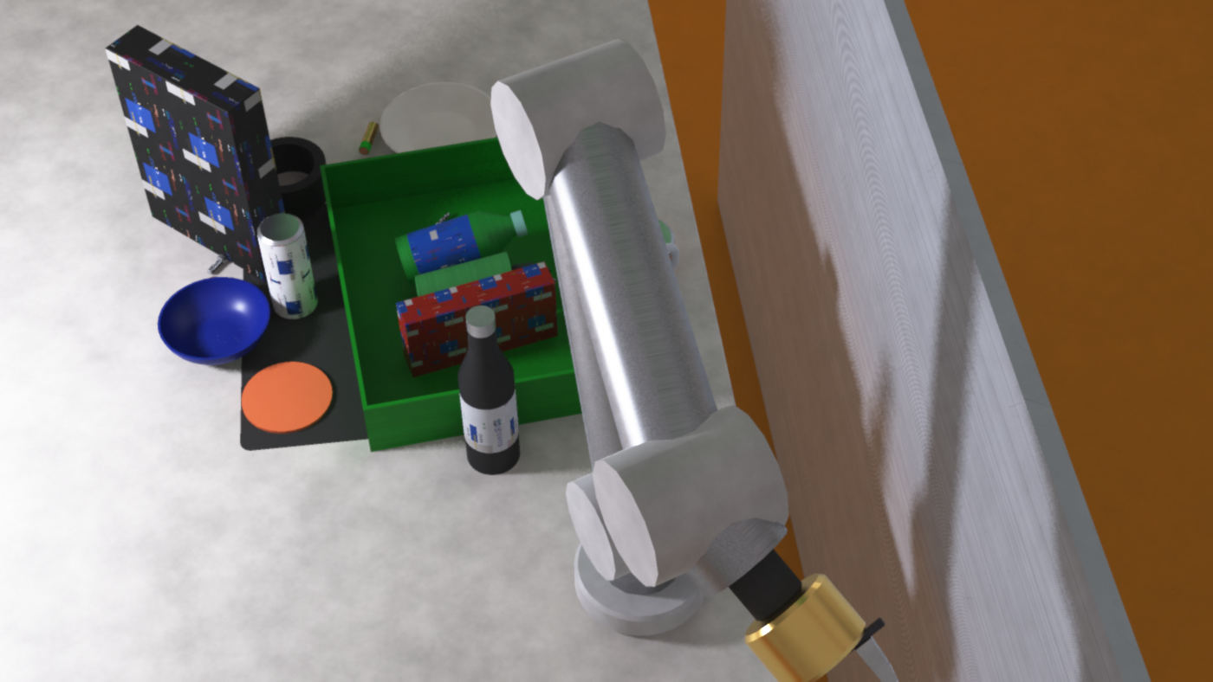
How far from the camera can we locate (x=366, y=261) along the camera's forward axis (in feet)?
7.460

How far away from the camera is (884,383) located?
6.718 ft

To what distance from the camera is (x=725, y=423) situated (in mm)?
1433

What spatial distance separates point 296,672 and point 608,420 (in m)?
0.439

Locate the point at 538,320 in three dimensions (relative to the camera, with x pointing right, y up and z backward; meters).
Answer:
(-0.079, 0.024, -2.156)

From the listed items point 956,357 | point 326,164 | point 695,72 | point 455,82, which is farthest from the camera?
point 695,72

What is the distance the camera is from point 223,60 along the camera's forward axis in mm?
2535

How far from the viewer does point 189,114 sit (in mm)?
2107

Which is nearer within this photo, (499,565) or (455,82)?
(499,565)

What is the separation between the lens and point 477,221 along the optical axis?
2.194 metres

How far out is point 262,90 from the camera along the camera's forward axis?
2492mm

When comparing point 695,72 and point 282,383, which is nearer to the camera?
point 282,383

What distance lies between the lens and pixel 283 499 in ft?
6.692

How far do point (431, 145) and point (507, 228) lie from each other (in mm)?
263

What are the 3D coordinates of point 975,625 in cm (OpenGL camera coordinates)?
(35.0, -27.0, -175.7)

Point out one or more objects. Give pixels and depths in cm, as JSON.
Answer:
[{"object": "box", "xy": [197, 145], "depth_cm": 214.1}]

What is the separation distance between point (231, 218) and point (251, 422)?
261mm

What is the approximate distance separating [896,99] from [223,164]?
30.80 inches
